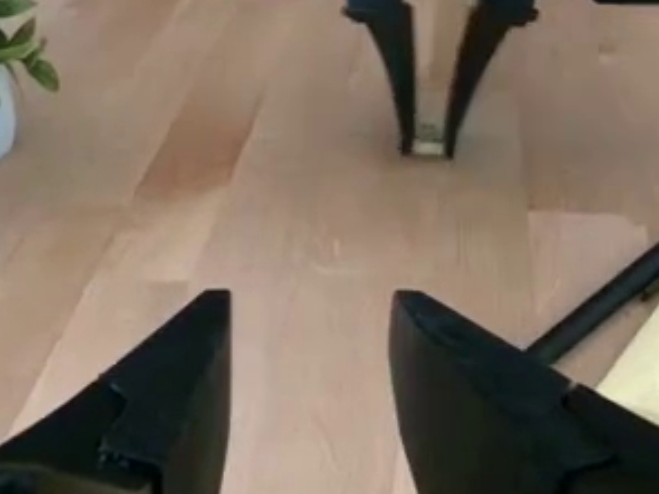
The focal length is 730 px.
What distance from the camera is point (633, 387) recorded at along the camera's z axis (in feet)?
0.821

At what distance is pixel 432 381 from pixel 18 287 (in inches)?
10.85

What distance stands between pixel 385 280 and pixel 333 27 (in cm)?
23.0

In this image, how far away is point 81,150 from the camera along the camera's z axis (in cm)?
39.4

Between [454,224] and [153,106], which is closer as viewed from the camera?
[454,224]

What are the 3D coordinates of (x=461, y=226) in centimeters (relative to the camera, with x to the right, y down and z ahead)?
(5.7, -0.9, 32.8)

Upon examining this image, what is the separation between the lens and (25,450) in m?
0.059

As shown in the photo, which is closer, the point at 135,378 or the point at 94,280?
the point at 135,378

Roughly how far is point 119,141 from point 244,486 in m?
0.227

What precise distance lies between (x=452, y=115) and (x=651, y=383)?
149 mm

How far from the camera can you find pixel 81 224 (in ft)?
1.142

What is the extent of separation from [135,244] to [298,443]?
0.132m

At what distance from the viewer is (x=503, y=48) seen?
1.438ft

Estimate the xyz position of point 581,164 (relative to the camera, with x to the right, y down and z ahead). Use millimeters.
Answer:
(118, -40, 354)

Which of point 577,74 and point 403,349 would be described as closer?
point 403,349

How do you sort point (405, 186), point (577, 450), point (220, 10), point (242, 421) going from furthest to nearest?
1. point (220, 10)
2. point (405, 186)
3. point (242, 421)
4. point (577, 450)

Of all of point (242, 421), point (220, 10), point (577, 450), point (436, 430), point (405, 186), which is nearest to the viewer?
point (577, 450)

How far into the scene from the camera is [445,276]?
0.307m

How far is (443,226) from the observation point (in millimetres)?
329

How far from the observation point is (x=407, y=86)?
33.5 cm

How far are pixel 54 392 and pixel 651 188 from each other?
10.64 inches

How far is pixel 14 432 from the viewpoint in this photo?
26.4cm

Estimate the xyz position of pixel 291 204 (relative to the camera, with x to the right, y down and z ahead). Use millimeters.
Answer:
(-19, -21, 348)
